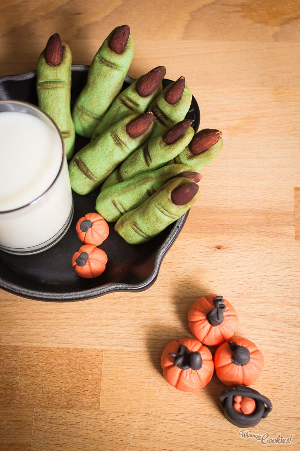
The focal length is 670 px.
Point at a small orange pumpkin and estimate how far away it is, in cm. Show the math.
Pixel: (187, 364)
Opposite edges: (169, 343), (205, 385)
Size in pixels = sqrt((205 - 169)**2 + (385 - 343)**2) = 55 px
True size ~ 3.8 cm
Depth = focal length * true size / size in pixels = 670 * 3.8 / 55 = 46.3 cm
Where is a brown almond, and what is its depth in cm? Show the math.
Pixel: (204, 140)
Opposite edges: (190, 149), (219, 131)
Size in pixels = sqrt((219 - 190)**2 + (149 - 131)**2) = 34 px
True size ~ 2.2 cm
Depth = focal length * true size / size in pixels = 670 * 2.2 / 34 = 43.4 cm
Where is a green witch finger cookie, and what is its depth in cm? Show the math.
Pixel: (57, 88)
Opposite edges: (51, 36), (67, 157)
Size in pixels = sqrt((67 - 51)**2 + (157 - 36)**2) = 122 px
True size ~ 8.2 cm
Depth = focal length * true size / size in pixels = 670 * 8.2 / 122 = 45.0 cm
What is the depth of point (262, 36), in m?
0.551
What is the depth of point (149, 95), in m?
0.454
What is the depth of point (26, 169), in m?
0.409
